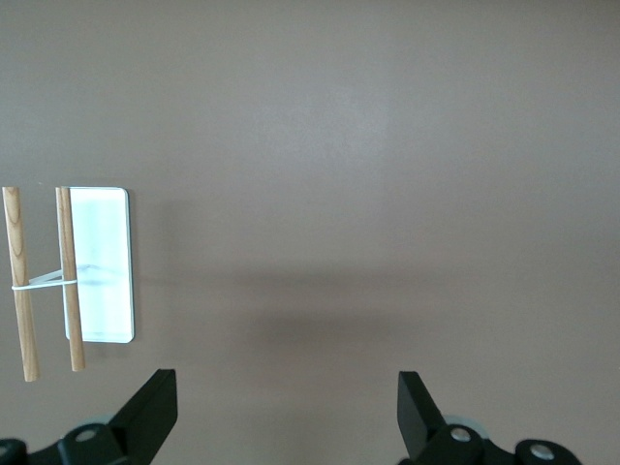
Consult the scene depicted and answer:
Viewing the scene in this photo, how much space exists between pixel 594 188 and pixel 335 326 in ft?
1.373

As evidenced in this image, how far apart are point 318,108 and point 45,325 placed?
545 mm

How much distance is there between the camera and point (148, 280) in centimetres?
57.4

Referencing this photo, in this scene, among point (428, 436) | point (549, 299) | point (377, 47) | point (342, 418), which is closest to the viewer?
point (428, 436)

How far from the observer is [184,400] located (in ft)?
1.967

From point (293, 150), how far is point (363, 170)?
0.105 m

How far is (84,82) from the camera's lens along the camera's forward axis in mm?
538

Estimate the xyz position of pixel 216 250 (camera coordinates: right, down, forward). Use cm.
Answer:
(-14.5, 2.1, 56.3)

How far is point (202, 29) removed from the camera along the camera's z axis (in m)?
0.520

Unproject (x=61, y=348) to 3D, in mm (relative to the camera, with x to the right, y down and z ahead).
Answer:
(-404, 179, 597)

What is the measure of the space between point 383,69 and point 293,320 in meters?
0.384

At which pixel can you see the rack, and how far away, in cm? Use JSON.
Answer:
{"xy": [98, 266], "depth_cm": 57.1}

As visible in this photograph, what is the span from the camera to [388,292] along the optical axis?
22.01 inches

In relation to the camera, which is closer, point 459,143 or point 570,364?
point 459,143

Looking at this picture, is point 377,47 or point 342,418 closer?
point 377,47

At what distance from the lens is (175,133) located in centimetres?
54.1

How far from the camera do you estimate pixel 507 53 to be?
1.657ft

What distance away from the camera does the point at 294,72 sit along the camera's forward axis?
522 millimetres
